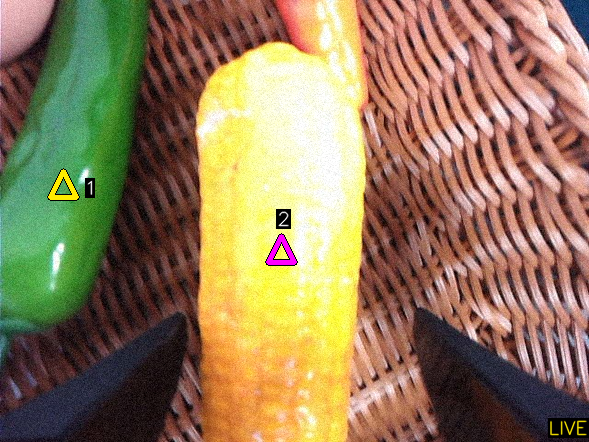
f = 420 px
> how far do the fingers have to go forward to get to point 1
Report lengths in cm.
roughly 0.9 centimeters
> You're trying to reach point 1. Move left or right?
left
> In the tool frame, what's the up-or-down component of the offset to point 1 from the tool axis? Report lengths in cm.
3.9 centimeters up
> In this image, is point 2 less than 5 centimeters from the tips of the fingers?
yes
